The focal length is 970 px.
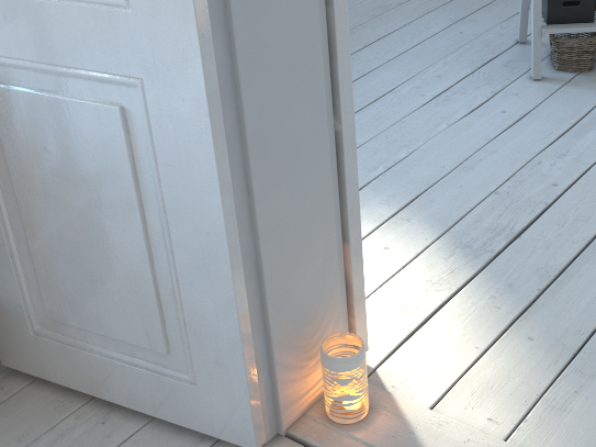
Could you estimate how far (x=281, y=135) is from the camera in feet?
5.52

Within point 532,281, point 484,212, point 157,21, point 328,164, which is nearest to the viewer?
point 157,21

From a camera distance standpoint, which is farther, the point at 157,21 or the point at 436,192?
the point at 436,192

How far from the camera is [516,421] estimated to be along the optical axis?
1.92 meters

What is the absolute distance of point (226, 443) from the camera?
1.94 meters

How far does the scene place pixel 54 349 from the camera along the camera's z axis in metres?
2.06

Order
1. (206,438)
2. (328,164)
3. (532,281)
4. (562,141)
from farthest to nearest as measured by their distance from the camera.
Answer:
(562,141), (532,281), (206,438), (328,164)

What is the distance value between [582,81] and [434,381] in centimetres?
169

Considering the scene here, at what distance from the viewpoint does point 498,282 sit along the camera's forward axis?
2.33 metres

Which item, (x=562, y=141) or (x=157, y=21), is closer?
(x=157, y=21)

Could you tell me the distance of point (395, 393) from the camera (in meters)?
2.02

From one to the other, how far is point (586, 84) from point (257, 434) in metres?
2.02

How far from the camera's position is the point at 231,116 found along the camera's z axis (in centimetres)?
159

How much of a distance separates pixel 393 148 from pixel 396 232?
50 centimetres

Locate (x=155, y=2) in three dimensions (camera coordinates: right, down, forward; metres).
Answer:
(-0.21, -0.33, 1.47)

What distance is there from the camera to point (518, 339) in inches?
84.1

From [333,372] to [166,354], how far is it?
32 cm

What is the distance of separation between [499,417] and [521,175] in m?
1.04

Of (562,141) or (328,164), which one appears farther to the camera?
(562,141)

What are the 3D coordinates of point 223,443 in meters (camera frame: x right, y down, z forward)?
(-0.15, 0.43, 1.94)

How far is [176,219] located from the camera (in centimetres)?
168

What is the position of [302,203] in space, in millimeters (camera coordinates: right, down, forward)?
(9, -36, 1785)

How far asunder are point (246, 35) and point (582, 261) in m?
1.22
